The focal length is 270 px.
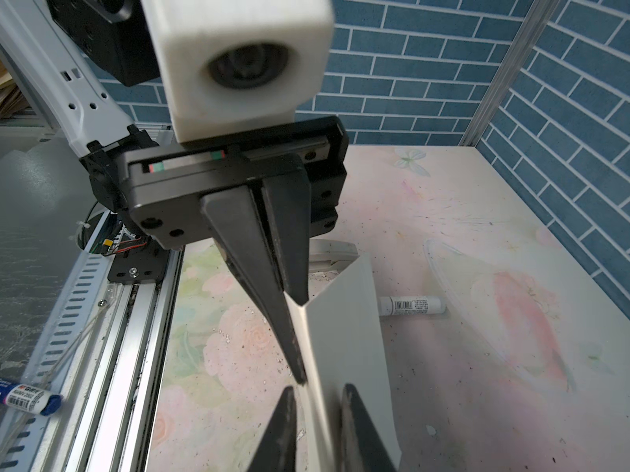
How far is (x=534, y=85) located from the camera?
0.612 m

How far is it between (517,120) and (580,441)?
0.625 meters

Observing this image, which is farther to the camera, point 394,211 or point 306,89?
point 394,211

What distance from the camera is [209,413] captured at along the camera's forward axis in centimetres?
28.8

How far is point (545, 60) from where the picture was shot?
590 millimetres

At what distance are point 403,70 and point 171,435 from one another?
75.1cm

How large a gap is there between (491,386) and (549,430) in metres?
0.072

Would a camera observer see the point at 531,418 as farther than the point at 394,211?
No

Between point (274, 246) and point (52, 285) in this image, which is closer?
point (274, 246)

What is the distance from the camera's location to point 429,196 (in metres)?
0.579

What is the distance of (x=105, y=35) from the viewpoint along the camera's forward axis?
5.76 inches

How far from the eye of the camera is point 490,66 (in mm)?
659

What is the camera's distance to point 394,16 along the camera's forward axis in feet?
1.827

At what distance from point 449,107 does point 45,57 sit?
30.63 inches

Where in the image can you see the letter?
(343, 326)

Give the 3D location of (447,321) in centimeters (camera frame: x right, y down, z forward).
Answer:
(19.7, 12.0, 39.2)

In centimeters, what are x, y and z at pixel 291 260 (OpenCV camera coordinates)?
(-0.9, 1.0, 11.0)

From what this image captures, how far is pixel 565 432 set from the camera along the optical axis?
31.4 cm
